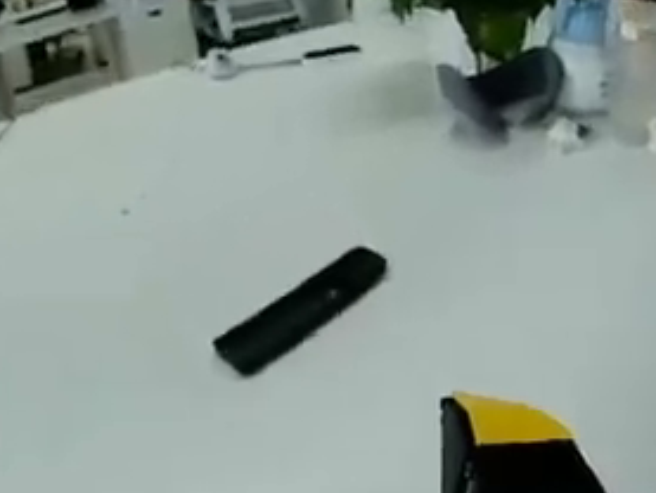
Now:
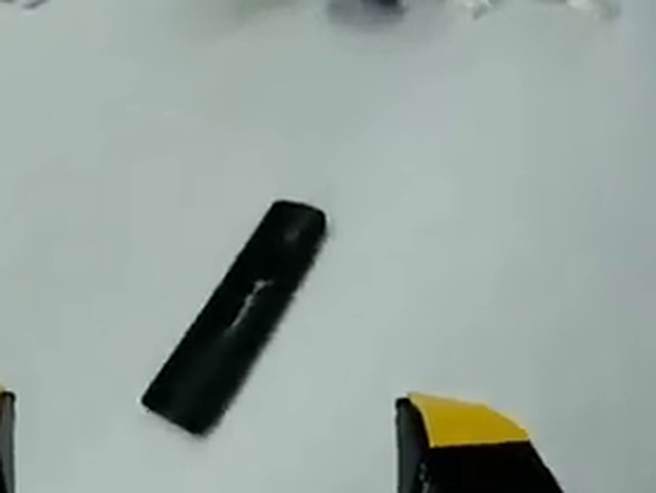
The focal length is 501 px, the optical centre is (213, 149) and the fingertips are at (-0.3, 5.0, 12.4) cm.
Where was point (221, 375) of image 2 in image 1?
[279, 342]
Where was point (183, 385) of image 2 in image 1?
[249, 340]
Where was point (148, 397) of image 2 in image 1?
[219, 340]
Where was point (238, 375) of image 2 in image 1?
[289, 346]
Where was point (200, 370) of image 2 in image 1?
[266, 336]
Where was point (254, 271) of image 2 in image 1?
[327, 285]
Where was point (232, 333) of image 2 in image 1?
[296, 318]
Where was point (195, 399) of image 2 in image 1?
[254, 350]
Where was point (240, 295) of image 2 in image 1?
[311, 296]
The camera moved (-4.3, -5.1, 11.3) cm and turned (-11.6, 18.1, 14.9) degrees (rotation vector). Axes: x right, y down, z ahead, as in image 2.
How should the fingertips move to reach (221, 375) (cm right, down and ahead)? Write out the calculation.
Match in image 1: (279, 342)
Lens distortion: large, but it has little effect on this depth
Corrected for the turn = (279, 342) rotated by (11.6, -18.1, -14.9) degrees = (154, 231)
Disparity in y = 231 - 375 = -144 px
Pixels from centre = 231 - 149 = 82 px
Depth = (focal length * move down - pixels from centre * move ahead) / disparity = (501 * (-5.1) - 82 * 11.3) / (-144) = (-2555.1 - 926.6) / (-144) = -3481.7 / (-144) = 24.2 cm
Right of the camera ≈ 0.4 cm
Down from the camera ≈ 11.8 cm
Offset = (right, down, depth) - fingertips = (0.4, 11.8, 24.2) - (-0.3, 5.0, 12.4) = (0.7, 6.8, 11.8) cm
If I closed now, would that point be between the fingertips? no
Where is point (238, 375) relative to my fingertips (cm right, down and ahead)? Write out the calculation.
Match in image 1: (289, 346)
Lens distortion: large, but it has little effect on this depth
Corrected for the turn = (289, 346) rotated by (11.6, -18.1, -14.9) degrees = (163, 231)
Disparity in y = 231 - 375 = -144 px
Pixels from centre = 231 - 149 = 82 px
Depth = (focal length * move down - pixels from centre * move ahead) / disparity = (501 * (-5.1) - 82 * 11.3) / (-144) = (-2555.1 - 926.6) / (-144) = -3481.7 / (-144) = 24.2 cm
Right of the camera ≈ 1.2 cm
Down from the camera ≈ 11.8 cm
Offset = (right, down, depth) - fingertips = (1.2, 11.8, 24.2) - (-0.3, 5.0, 12.4) = (1.5, 6.8, 11.8) cm
If I closed now, would that point be between the fingertips? no
